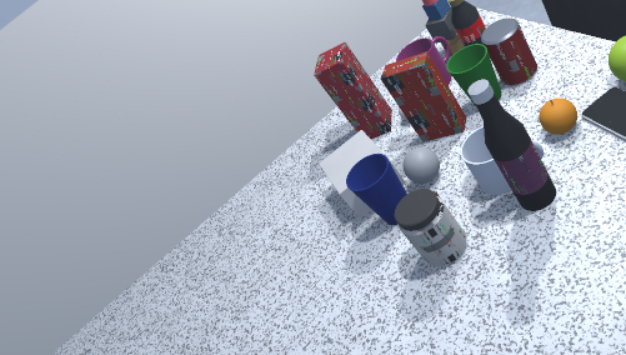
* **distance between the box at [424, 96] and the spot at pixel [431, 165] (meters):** 0.133
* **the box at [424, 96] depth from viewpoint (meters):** 1.042
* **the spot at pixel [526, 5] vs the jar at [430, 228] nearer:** jar at [430, 228]
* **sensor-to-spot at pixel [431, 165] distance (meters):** 1.000
